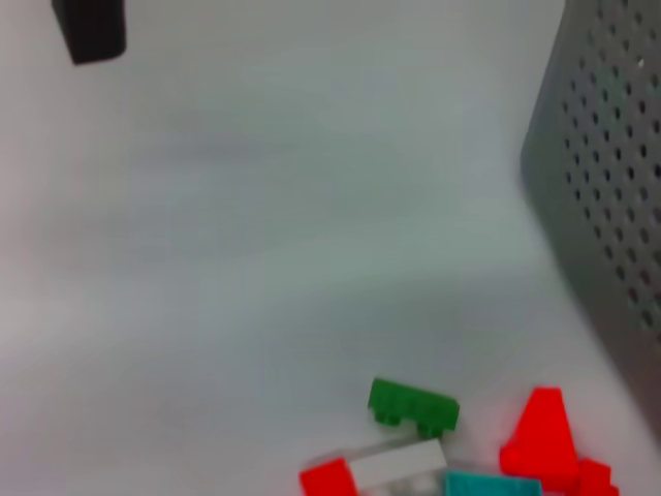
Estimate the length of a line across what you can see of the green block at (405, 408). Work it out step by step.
True size ≈ 3.2 cm
Edge pixels: (368, 398), (457, 423)
Size in the image = √((457 - 368)² + (423 - 398)²) = 92 px
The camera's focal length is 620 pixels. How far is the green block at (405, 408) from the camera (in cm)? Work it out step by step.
Depth = focal length · true size / size in the image = 620 · 3.2 / 92 = 21.6 cm
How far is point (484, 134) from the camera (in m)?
0.340
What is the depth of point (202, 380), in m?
0.240
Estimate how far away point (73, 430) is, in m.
0.225
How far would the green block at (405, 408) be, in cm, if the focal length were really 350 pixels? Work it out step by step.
Depth = focal length · true size / size in the image = 350 · 3.2 / 92 = 12.2 cm
